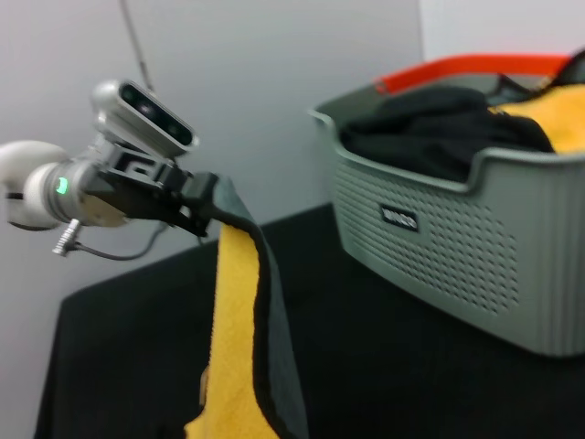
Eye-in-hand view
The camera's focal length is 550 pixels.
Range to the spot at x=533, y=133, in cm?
45.0 cm.
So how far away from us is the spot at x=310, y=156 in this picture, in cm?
Estimated at 81.5 cm.
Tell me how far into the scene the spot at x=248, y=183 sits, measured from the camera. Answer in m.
I'd say 0.800 m.
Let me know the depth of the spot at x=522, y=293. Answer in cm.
Roughly 44.1 cm.
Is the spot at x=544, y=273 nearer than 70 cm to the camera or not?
Yep.
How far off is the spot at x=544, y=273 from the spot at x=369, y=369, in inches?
Close to 6.6 in.
